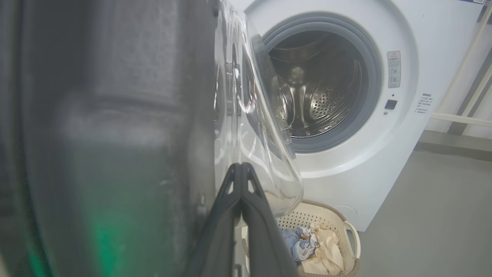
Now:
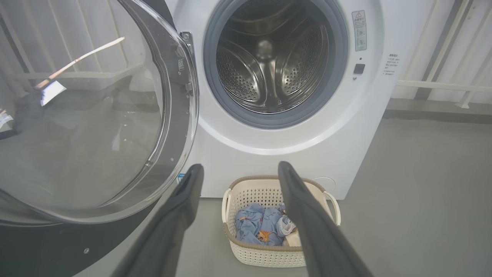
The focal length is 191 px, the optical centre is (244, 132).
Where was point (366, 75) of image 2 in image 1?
[398, 111]
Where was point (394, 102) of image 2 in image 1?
[426, 135]
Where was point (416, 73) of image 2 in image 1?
[451, 106]
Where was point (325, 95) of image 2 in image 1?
[354, 126]
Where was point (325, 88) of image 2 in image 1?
[355, 119]
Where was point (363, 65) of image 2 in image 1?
[395, 101]
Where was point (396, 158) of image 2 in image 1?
[424, 194]
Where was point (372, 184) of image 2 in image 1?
[396, 219]
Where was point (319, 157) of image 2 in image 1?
[343, 186]
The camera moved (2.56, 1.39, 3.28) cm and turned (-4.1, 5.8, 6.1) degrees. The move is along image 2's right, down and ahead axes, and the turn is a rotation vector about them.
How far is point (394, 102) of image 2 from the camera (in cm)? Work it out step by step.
Match in image 1: (426, 135)
Lens distortion: too large to triangulate
Estimated depth ≈ 130.6 cm
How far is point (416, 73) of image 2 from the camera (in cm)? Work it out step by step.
Match in image 1: (451, 106)
Lens distortion: too large to triangulate
Estimated depth ≈ 125.7 cm
